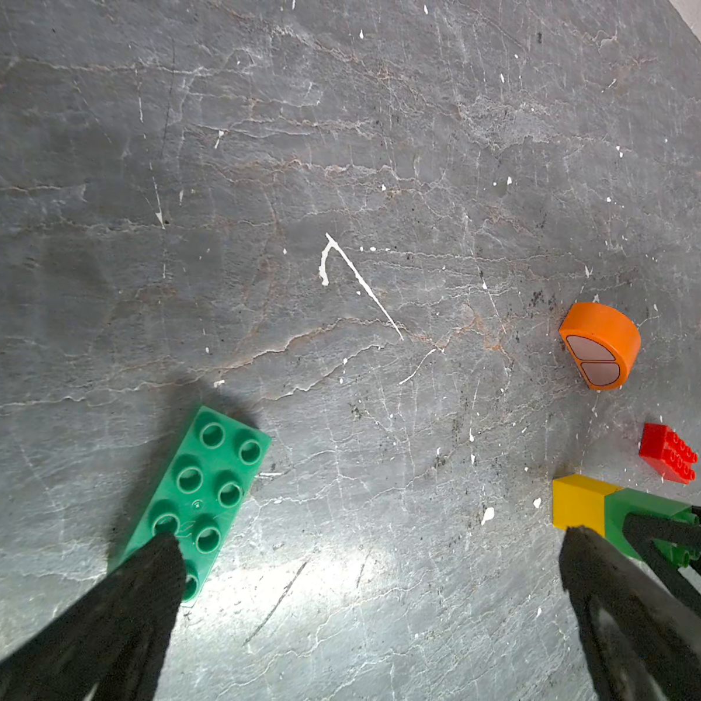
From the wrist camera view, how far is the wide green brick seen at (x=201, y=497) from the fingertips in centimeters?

9

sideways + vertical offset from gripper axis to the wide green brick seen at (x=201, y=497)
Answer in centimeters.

7 left / 3 down

